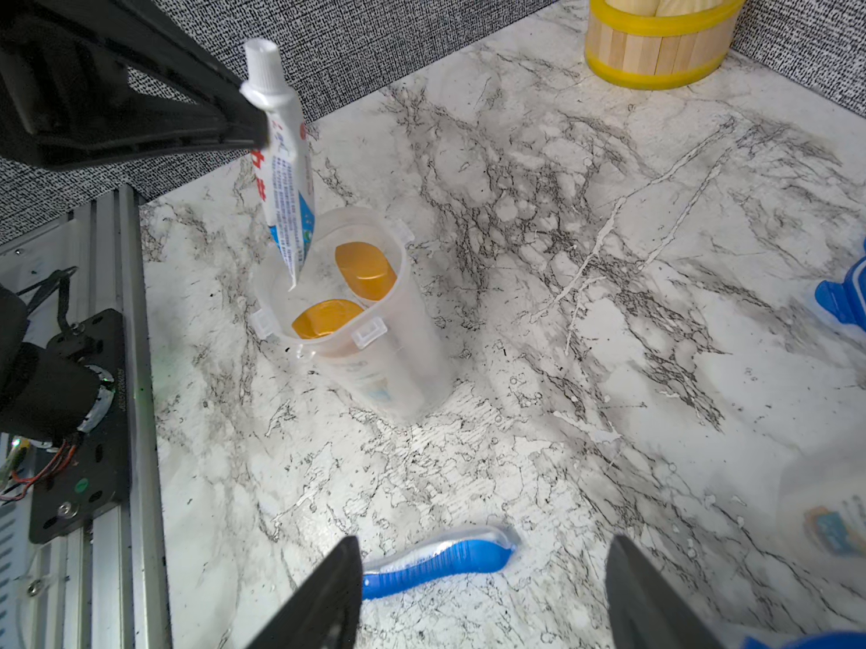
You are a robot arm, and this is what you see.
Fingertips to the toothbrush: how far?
173 mm

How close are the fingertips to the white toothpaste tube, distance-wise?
151 mm

